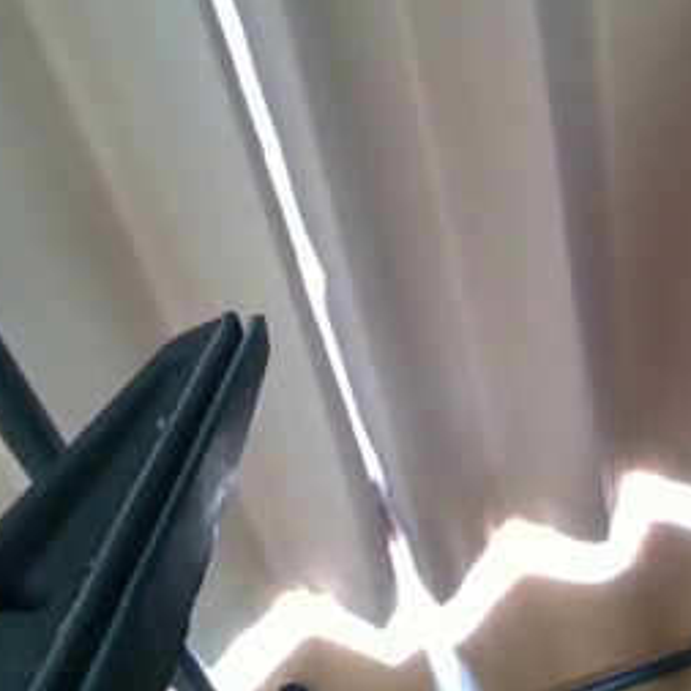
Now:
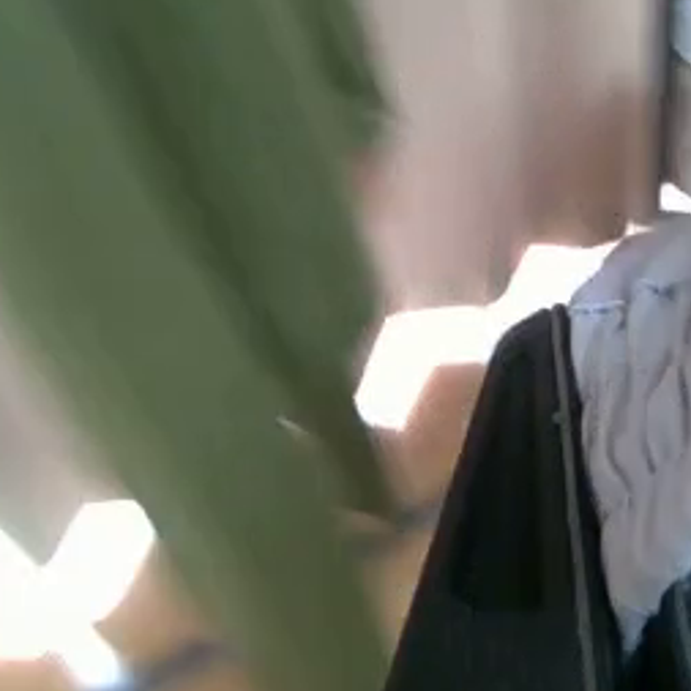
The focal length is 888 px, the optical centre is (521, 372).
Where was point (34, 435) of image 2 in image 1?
[466, 469]
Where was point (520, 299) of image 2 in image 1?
out of view
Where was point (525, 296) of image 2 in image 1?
out of view
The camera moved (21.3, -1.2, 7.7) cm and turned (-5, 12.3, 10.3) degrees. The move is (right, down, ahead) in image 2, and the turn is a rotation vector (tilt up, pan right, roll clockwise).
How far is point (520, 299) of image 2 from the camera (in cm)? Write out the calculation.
Same point in image 1: out of view, so can't triangulate
Estimated depth ≈ 106.2 cm
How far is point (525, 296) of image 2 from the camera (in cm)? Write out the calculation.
Same point in image 1: out of view, so can't triangulate
Estimated depth ≈ 106.4 cm
